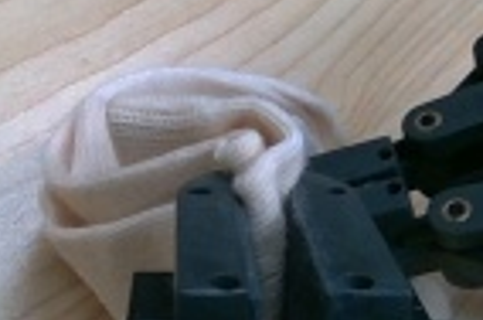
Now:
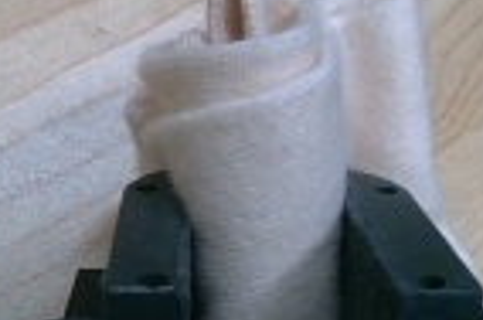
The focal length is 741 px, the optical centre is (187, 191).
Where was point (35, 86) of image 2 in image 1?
[39, 101]
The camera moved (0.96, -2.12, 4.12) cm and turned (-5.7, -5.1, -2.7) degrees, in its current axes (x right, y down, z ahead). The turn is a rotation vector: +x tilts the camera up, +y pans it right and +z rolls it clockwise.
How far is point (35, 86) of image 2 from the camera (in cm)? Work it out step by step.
In image 1: (39, 101)
Lens distortion: small
With the camera's turn undone = (39, 101) rotated by (5.7, 5.1, 2.7) degrees = (111, 21)
Disparity in x = 111 - 35 = 76 px
Pixels from centre = 111 - 187 = -76 px
Depth = (focal length × move right - pixels from centre × move ahead) / disparity = (741 × 0.96 - (-76) × 4.12) / 76 = (711.36 - (-313.12)) / 76 = 1024.48 / 76 = 13.5 cm
